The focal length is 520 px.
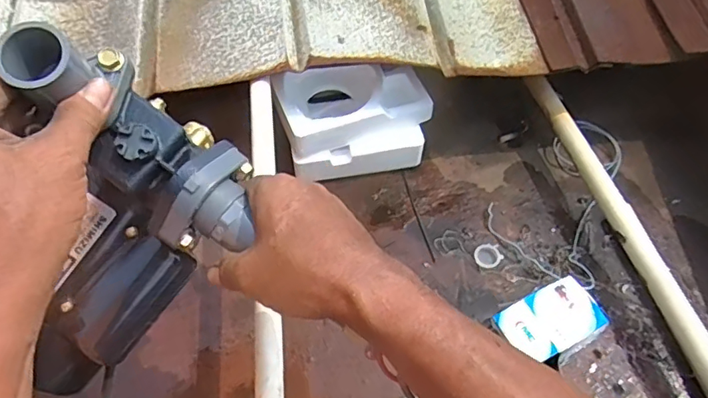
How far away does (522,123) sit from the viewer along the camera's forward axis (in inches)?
34.45

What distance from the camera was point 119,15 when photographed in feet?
2.460

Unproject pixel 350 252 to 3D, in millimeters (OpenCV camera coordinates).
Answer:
(-2, 31, 300)

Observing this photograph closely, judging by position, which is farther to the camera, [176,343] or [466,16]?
[466,16]

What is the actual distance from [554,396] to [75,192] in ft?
0.877

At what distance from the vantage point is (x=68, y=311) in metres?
0.384

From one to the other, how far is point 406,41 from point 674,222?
18.62 inches

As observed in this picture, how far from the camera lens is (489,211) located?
0.783 meters

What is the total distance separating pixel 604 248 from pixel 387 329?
1.936 feet

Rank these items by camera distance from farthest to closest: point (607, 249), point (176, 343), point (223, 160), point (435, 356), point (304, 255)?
point (607, 249) → point (176, 343) → point (223, 160) → point (304, 255) → point (435, 356)

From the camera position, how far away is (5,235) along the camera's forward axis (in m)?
0.244

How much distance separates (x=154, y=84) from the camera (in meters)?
0.676

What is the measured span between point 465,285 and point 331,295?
472 millimetres

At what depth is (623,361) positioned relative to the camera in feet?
2.179

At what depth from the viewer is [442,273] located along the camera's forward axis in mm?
738

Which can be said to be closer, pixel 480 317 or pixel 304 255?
pixel 304 255

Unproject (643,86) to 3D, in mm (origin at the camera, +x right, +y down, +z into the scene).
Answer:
(456, -177, 826)

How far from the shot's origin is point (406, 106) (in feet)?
2.551

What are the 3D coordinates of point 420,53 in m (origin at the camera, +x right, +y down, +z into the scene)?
(0.090, -0.196, 0.707)

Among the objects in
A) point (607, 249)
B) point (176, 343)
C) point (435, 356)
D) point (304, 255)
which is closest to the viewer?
point (435, 356)

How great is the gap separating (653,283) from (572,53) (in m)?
0.322

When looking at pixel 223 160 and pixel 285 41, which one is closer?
pixel 223 160

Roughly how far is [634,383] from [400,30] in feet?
1.809
